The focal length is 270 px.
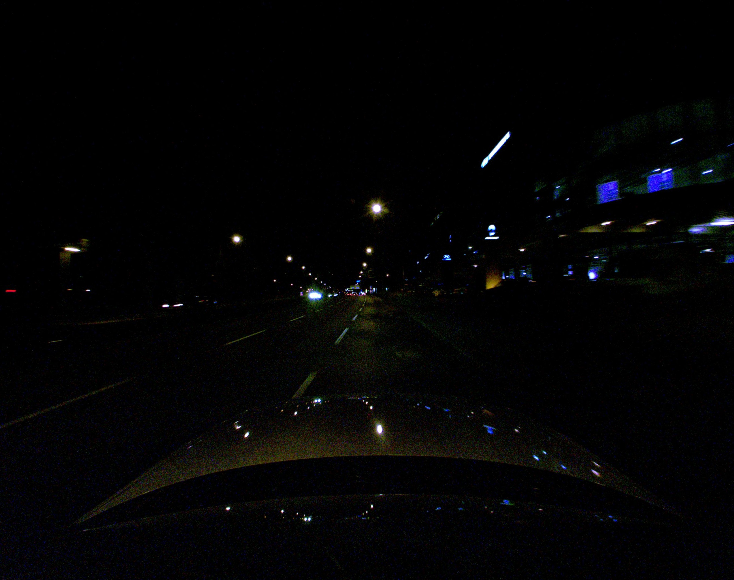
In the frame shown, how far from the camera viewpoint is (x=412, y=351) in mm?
6687

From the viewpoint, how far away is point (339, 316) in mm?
15984

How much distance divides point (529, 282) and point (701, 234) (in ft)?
66.2

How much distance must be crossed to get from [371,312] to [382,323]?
19.9ft

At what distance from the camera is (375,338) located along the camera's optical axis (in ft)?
28.3

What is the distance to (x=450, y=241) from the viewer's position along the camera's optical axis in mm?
21913

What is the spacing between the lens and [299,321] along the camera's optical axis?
13779mm

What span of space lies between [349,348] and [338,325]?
192 inches

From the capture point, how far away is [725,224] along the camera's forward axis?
2241 cm

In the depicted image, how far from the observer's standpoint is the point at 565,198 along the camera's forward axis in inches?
197

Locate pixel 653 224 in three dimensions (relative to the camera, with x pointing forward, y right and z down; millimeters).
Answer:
(21669, 22166, -4972)

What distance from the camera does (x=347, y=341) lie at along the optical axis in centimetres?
820

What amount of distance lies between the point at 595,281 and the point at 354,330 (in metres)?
10.2

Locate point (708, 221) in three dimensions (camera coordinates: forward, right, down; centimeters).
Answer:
(2145, 2631, -513)

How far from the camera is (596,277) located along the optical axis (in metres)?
11.7

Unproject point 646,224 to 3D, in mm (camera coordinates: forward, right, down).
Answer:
(21498, 21458, -4968)

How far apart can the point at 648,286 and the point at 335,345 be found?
37.8 ft
